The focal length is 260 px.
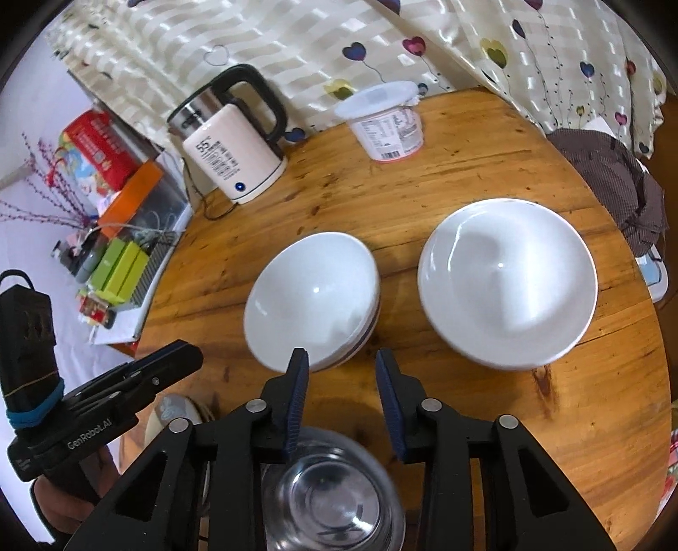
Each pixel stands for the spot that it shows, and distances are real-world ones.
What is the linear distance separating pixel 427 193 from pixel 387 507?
0.286 metres

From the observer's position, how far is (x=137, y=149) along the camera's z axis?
22.09 inches

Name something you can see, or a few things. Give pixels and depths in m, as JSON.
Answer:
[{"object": "blue motif", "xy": [174, 409], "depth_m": 0.232}, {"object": "white electric kettle", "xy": [233, 157], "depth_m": 0.391}, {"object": "lidded white plastic tub", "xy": [388, 123], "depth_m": 0.265}, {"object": "shiny steel bowl", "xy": [331, 496], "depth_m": 0.150}, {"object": "blue-banded white bowl", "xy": [312, 297], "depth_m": 0.215}, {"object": "wider plain white bowl", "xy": [507, 282], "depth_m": 0.153}]

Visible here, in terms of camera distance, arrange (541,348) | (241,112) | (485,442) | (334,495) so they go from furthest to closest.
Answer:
(241,112)
(334,495)
(541,348)
(485,442)

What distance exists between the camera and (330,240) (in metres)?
0.199

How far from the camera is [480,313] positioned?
148 mm

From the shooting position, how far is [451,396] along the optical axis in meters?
0.157

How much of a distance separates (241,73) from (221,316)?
0.395m

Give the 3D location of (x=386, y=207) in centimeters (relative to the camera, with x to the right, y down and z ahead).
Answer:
(5.4, -9.0, 28.0)

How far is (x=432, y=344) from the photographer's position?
18.3cm

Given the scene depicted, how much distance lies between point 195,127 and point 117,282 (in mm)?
440

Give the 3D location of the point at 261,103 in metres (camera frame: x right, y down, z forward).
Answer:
(-0.148, -0.354, 0.393)

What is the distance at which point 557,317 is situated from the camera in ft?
0.379

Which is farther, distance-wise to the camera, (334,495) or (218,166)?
(218,166)

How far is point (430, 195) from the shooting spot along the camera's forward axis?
0.852 ft

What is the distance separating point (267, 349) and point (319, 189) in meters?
0.263

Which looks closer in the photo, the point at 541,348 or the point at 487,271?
the point at 541,348

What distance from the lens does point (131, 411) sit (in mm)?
93
